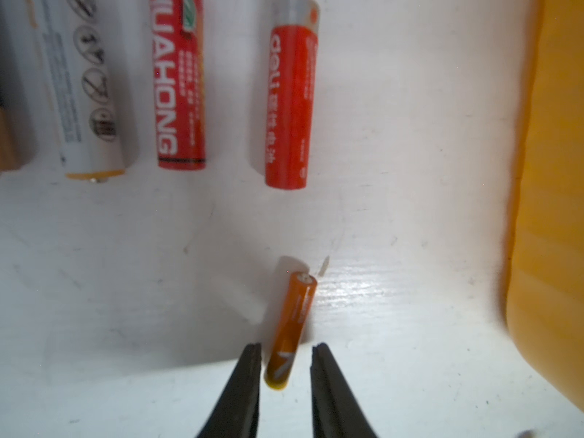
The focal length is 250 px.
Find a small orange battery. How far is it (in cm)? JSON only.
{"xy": [293, 315], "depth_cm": 9.0}
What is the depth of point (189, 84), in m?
0.064
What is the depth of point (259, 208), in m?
0.086
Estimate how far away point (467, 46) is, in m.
0.083
